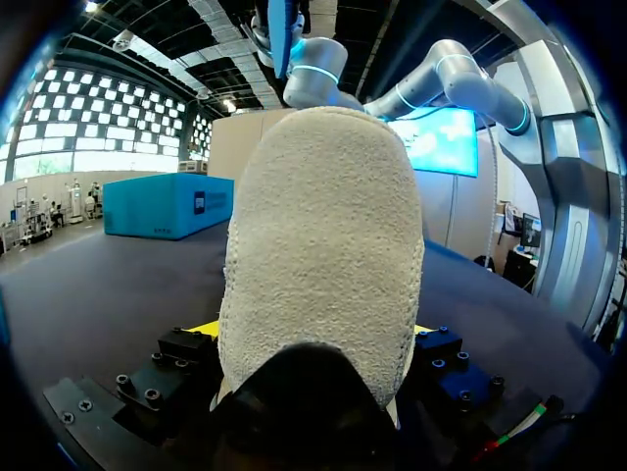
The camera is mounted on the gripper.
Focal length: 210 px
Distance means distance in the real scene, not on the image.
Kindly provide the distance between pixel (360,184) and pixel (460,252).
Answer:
2812 millimeters
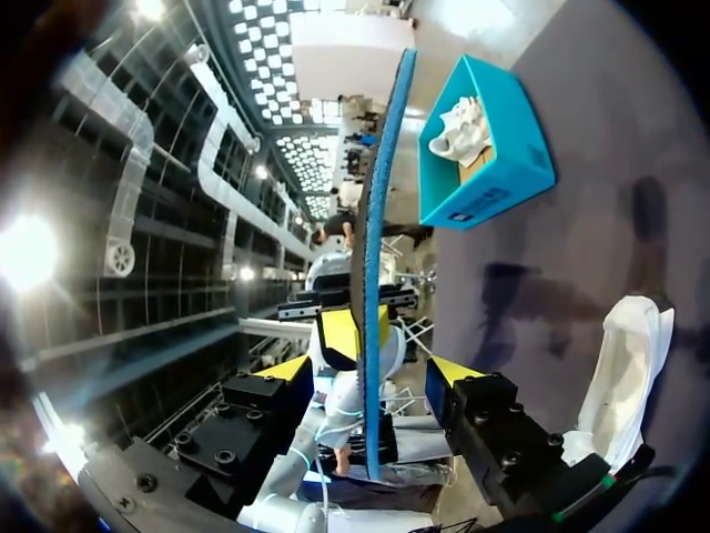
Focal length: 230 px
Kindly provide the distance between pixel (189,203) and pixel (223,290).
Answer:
2507 millimeters
